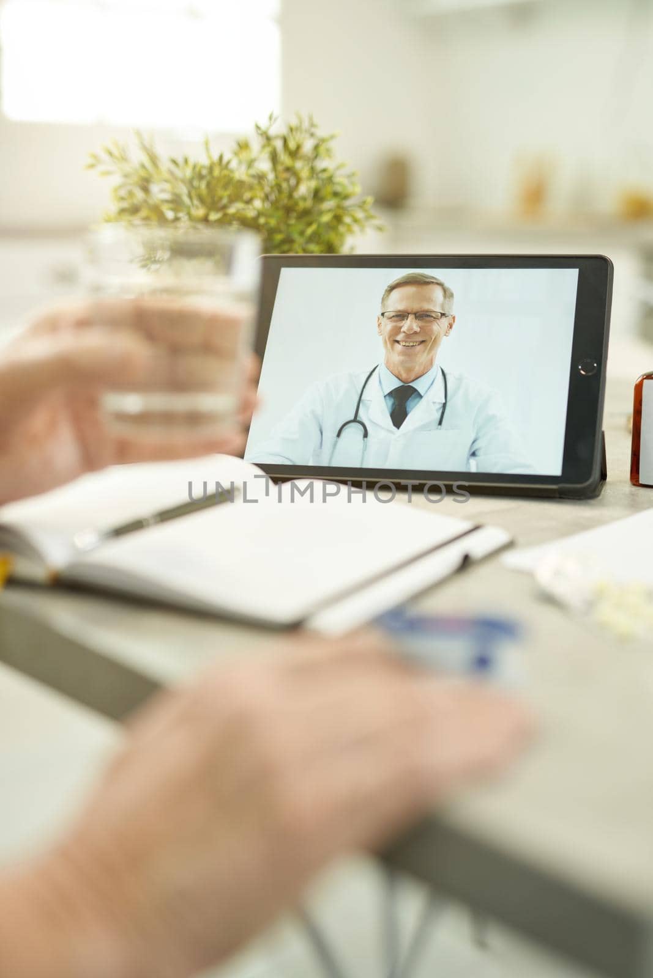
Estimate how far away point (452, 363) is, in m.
0.814
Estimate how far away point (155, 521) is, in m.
0.637
